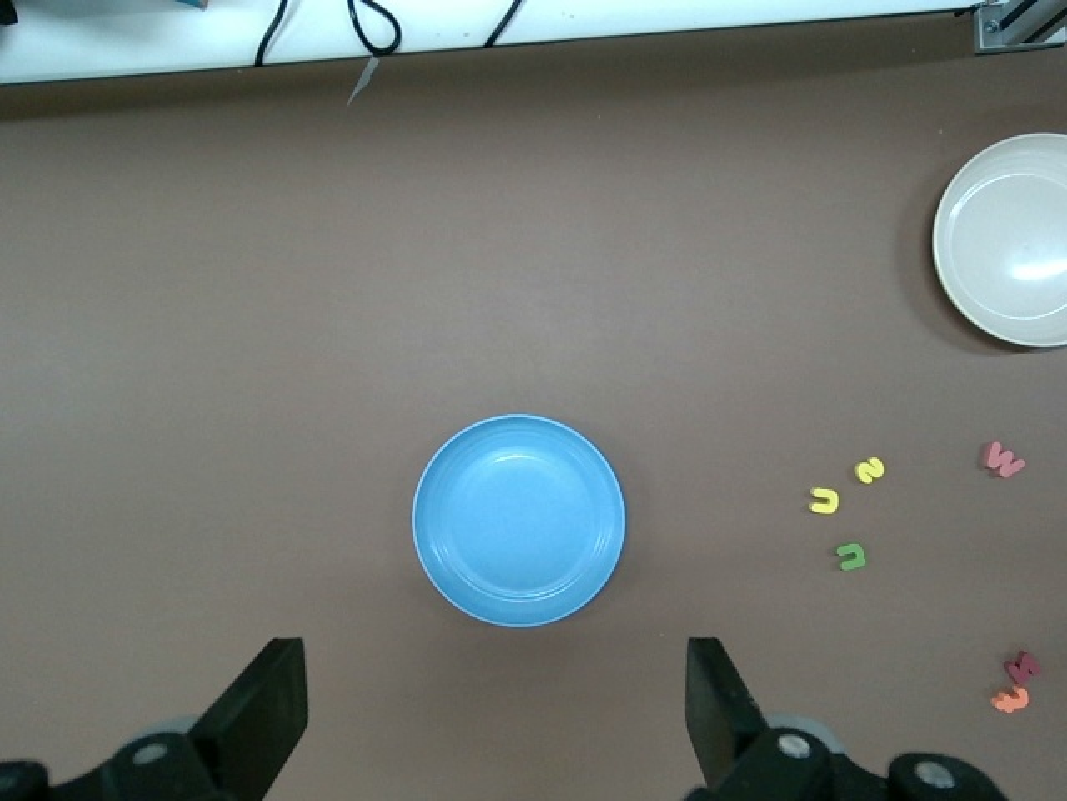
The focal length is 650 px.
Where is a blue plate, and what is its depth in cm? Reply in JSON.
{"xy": [520, 513], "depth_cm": 61.5}
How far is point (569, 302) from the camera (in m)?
0.623
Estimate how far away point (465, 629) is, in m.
0.622
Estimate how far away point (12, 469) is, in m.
0.636
